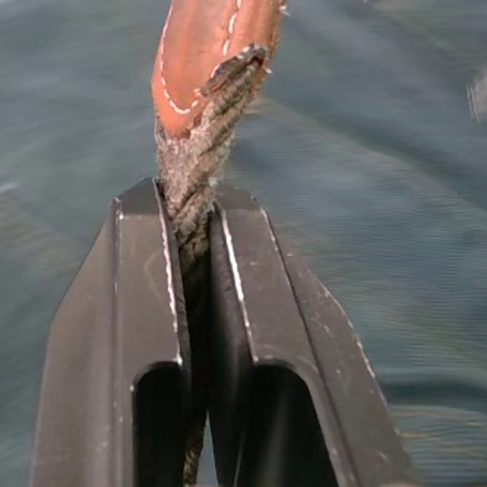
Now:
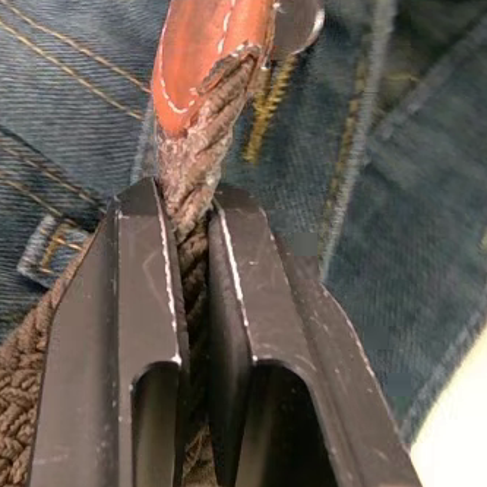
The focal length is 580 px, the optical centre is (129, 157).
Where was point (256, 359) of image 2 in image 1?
on the gripper
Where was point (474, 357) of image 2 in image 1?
out of view
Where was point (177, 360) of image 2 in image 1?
on the gripper
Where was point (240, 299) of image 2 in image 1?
on the gripper
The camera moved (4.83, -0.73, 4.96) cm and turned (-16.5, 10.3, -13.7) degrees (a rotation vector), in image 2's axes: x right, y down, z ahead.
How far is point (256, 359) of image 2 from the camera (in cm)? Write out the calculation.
Same point in image 1: it moves with the camera, so can't triangulate
Estimated depth ≈ 5.9 cm
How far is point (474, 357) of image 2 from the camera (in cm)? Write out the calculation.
Same point in image 1: out of view, so can't triangulate
Estimated depth ≈ 12.6 cm
